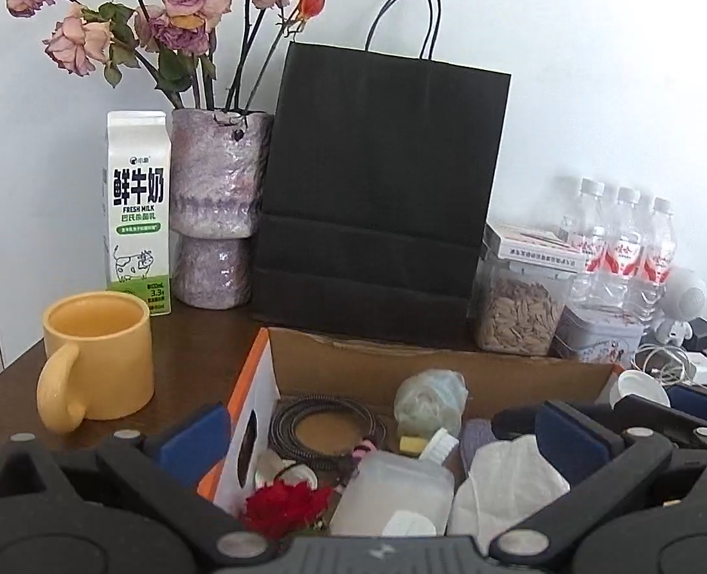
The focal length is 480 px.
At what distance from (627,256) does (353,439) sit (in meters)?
0.462

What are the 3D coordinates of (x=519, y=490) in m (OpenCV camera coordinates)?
(0.097, 0.121, 0.255)

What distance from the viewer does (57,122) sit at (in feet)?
1.981

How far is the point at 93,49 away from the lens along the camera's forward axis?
0.383 metres

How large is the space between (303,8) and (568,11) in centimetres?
39.8

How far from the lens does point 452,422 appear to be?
34.5cm

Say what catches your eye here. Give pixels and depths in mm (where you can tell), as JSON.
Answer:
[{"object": "orange cardboard box", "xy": [439, 356], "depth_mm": 390}, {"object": "fresh-milk carton", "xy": [138, 211], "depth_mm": 479}, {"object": "yellow mug", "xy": [98, 356], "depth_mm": 319}, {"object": "coiled cable", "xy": [323, 433]}, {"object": "red flower", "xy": [285, 507], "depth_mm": 233}, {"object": "translucent container", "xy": [394, 494], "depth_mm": 260}]

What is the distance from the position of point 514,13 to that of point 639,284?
1.359 feet

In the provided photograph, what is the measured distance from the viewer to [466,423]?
39.8cm

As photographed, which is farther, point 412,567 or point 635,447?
point 635,447

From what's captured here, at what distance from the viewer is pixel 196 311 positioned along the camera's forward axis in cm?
56.3

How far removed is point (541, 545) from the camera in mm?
57

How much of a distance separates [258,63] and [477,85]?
0.278 m

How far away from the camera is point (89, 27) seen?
373mm

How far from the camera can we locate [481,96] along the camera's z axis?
472 millimetres

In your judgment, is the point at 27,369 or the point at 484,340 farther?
the point at 484,340

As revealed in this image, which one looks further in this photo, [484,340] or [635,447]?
[484,340]

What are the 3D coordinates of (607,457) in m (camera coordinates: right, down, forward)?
(0.056, 0.038, 0.091)
